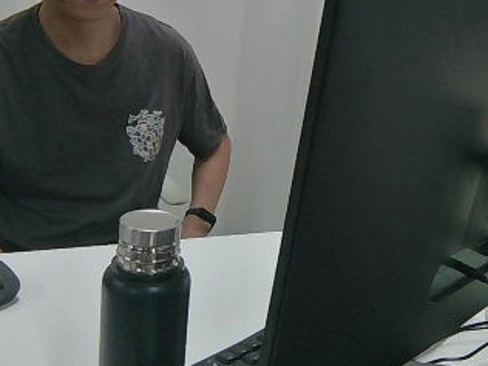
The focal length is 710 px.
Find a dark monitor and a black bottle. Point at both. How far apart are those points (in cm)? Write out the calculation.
Dark monitor: at (451, 73), depth ≈ 49.2 cm
Black bottle: at (145, 281), depth ≈ 55.7 cm
Offset in the image plane ≈ 27.6 cm
Depth offset = 55.7 − 49.2 = 6.5 cm
Straight-line distance = √(offset in the image plane² + depth offset²) = √(27.6² + 6.5²) = 28.4 cm
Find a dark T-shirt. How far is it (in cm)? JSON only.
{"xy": [67, 142], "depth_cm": 117.6}
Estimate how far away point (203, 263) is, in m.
1.020
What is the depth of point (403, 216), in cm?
50.7
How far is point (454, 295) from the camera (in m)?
0.627
